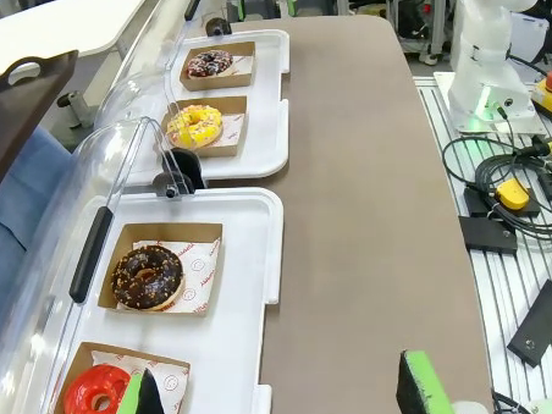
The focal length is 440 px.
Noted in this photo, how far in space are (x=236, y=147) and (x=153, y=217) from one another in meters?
0.171

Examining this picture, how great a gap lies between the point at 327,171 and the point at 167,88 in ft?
0.859

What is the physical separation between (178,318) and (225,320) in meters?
0.058

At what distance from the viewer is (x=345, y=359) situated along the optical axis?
18.44 inches

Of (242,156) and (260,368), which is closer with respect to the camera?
(260,368)

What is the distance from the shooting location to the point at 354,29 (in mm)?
953

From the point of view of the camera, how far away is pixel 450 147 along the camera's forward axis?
88.7cm

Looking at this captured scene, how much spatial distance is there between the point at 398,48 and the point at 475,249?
454 millimetres

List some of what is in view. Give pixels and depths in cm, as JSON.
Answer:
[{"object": "red donut", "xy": [95, 399], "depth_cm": 41.9}, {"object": "chocolate donut", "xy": [148, 277], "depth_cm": 52.7}]

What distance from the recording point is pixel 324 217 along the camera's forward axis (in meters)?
0.603

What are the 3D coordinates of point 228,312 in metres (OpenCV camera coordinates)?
(-0.055, 0.125, 0.514)

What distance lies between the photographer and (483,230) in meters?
0.724

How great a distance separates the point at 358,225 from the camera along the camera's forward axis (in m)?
0.590

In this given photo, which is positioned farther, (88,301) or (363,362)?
(88,301)

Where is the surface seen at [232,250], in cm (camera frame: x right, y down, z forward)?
(-5.6, 5.7, 57.2)

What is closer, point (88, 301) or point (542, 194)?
point (88, 301)

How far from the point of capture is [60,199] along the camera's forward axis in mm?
427

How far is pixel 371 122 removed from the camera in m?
0.728
